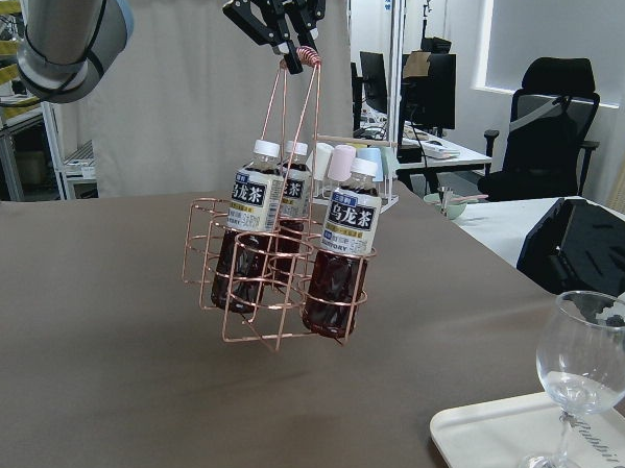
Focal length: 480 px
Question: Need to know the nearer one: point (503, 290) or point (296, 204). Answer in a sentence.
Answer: In the depth comparison of point (503, 290) and point (296, 204), the closer one is point (296, 204).

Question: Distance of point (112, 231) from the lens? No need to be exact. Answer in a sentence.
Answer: Looking through the camera, point (112, 231) is about 116 cm away.

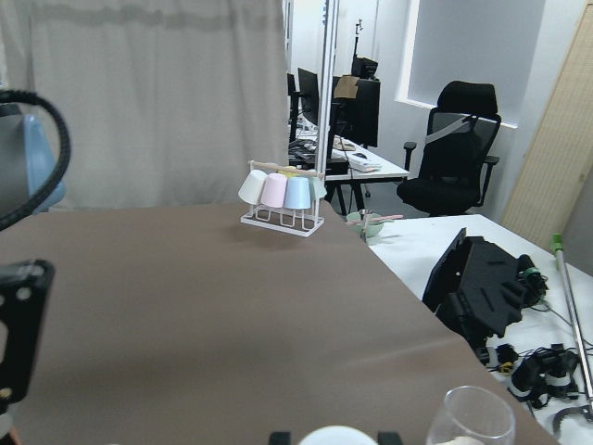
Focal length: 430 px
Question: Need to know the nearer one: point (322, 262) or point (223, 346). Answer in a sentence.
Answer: In the depth comparison of point (322, 262) and point (223, 346), the closer one is point (223, 346).

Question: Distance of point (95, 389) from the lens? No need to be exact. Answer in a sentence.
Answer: Looking through the camera, point (95, 389) is about 67 cm away.

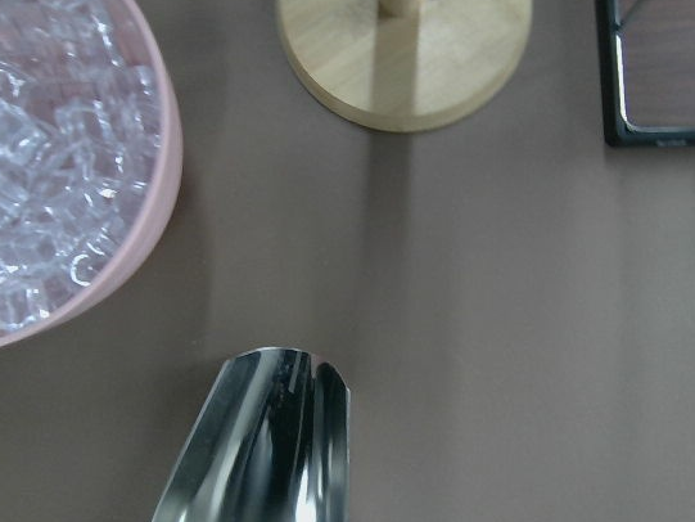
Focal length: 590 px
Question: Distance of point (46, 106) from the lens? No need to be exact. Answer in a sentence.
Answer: Looking through the camera, point (46, 106) is about 31 cm away.

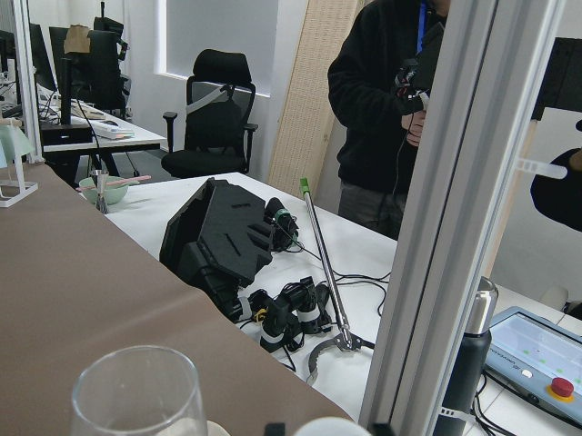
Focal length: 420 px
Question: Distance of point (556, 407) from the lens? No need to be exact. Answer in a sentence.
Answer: Looking through the camera, point (556, 407) is about 62 cm away.

